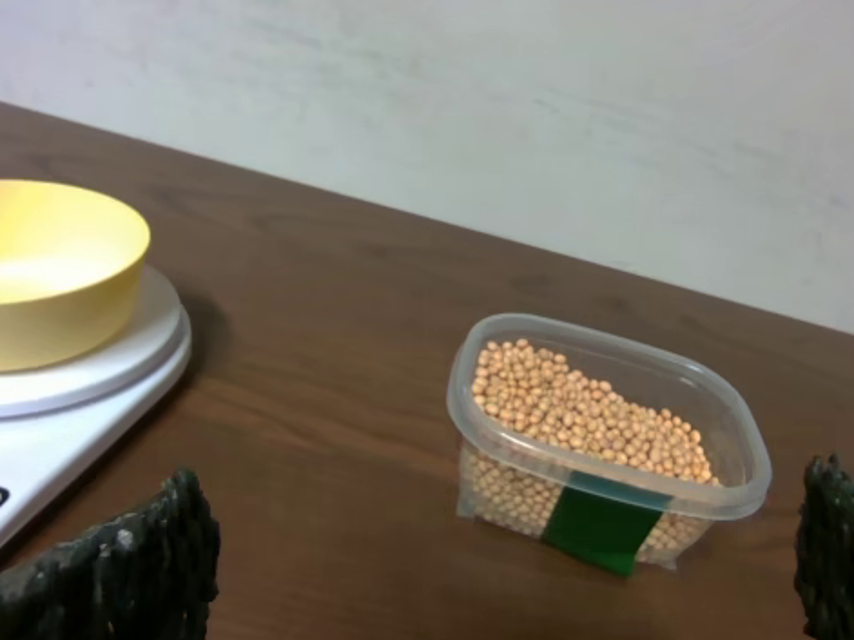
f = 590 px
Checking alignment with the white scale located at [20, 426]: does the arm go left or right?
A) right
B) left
B
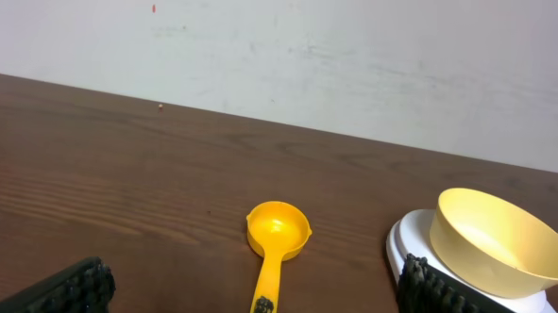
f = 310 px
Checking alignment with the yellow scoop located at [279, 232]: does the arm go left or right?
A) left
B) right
B
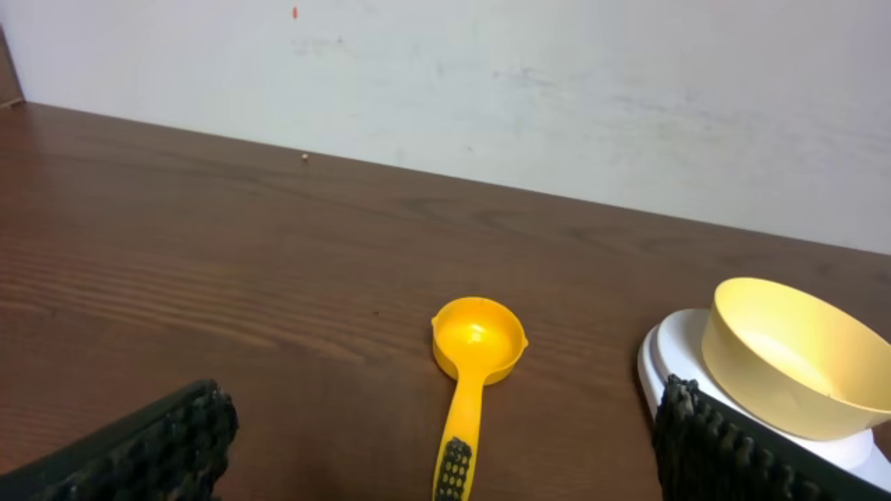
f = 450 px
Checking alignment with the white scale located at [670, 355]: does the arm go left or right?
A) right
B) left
A
